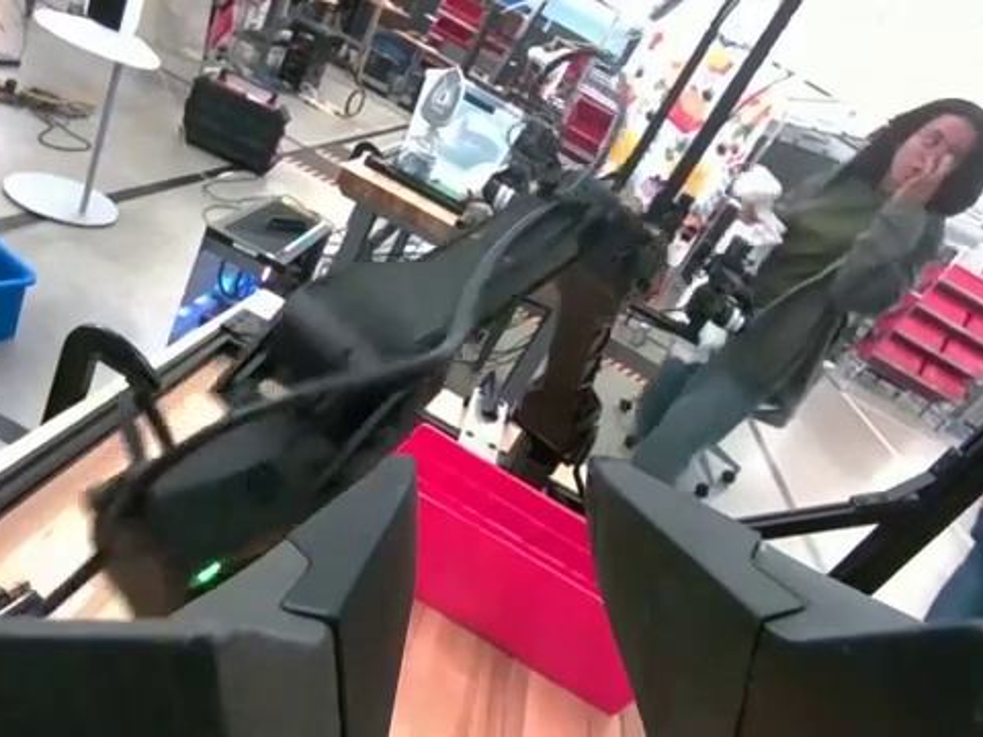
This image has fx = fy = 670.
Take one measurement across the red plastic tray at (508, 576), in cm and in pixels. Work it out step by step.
Real span: about 13.2 cm
Opposite edges: (479, 635), (558, 505)
Apparent span = sqrt((558 - 479)^2 + (635 - 505)^2) = 152 px
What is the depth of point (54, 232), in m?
2.496
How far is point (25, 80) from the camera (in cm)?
348.5
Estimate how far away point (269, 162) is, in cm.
394.1
